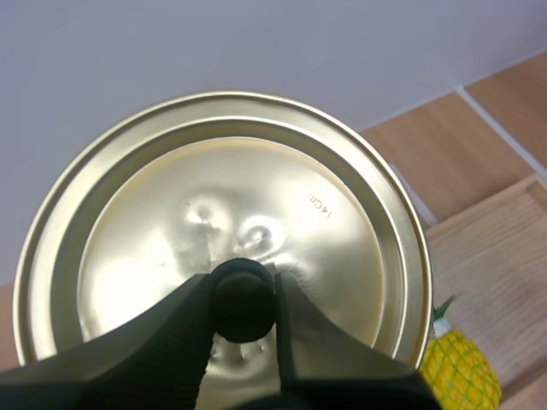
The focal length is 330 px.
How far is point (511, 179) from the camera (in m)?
0.397
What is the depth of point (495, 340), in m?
0.309
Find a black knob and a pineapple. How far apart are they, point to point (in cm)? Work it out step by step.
Black knob: at (244, 300), depth ≈ 11.6 cm
Pineapple: at (461, 371), depth ≈ 24.5 cm
Gap in the image plane ≈ 17.4 cm
Depth gap = 24.5 − 11.6 = 12.9 cm
Distance = √(gap in the image plane² + depth gap²) = √(17.4² + 12.9²) = 21.7 cm
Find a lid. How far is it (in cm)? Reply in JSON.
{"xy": [223, 231], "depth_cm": 14.8}
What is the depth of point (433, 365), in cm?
25.2
